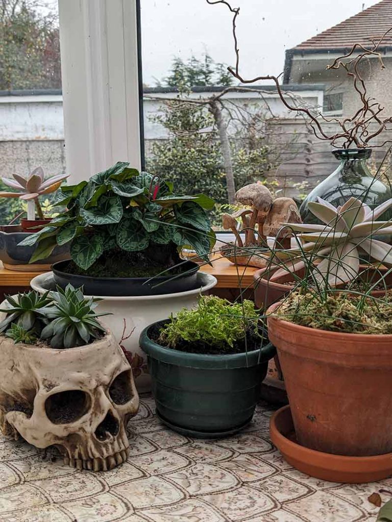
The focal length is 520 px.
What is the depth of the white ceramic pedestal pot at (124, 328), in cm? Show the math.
Edges: (29, 283), (217, 282)
Real size ≈ 37.0 cm
Size in the image = √((217 - 29)² + (283 - 282)²) = 188 px
Depth = focal length · real size / size in the image = 520 · 37.0 / 188 = 102.3 cm
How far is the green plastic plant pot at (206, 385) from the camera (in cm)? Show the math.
Edges: (141, 350), (275, 351)
Real size ≈ 22.7 cm
Size in the image = √((275 - 141)² + (351 - 350)²) = 134 px
Depth = focal length · real size / size in the image = 520 · 22.7 / 134 = 88.1 cm
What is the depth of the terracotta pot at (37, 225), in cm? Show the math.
Edges: (20, 223), (50, 221)
Real size ≈ 7.5 cm
Size in the image = √((50 - 20)² + (223 - 221)²) = 30 px
Depth = focal length · real size / size in the image = 520 · 7.5 / 30 = 130.0 cm
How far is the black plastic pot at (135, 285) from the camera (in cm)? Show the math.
Edges: (54, 278), (196, 279)
Real size ≈ 28.2 cm
Size in the image = √((196 - 54)² + (279 - 278)²) = 142 px
Depth = focal length · real size / size in the image = 520 · 28.2 / 142 = 103.3 cm
